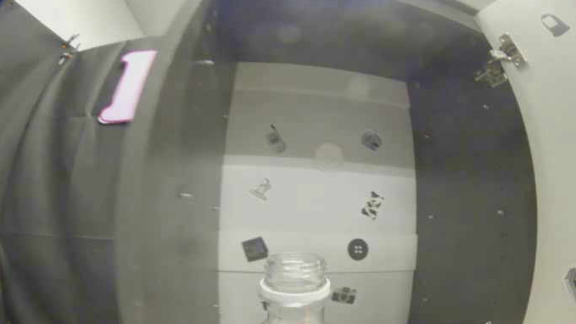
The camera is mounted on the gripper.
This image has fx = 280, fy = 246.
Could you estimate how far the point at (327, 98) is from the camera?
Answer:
I'd say 20.6 inches.
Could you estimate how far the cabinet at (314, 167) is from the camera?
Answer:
I'd say 18.8 inches.
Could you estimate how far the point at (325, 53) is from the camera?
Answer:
I'd say 18.6 inches.
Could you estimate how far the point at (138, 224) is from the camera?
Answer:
I'd say 5.7 inches.
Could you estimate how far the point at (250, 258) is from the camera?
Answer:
I'd say 16.3 inches.
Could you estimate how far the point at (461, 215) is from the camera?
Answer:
I'd say 13.3 inches.
